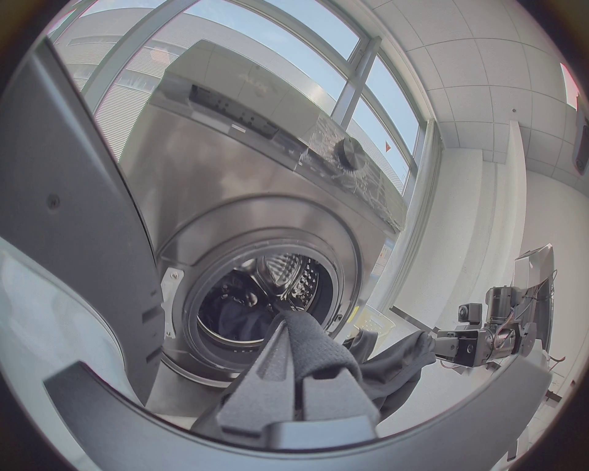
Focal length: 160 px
Of the spot at pixel (250, 97) and the spot at pixel (418, 240), the more remote from the camera is the spot at pixel (418, 240).
The distance between the lens and the spot at pixel (219, 237) is 20.3 centimetres.
In terms of distance to the camera, between the spot at pixel (298, 160) and the spot at pixel (377, 204) the larger belongs to the spot at pixel (377, 204).
Between the spot at pixel (219, 237) and the spot at pixel (368, 312), the distance is 103.3 centimetres.
The z-distance from the camera to the spot at pixel (239, 312) is 43.2 centimetres.
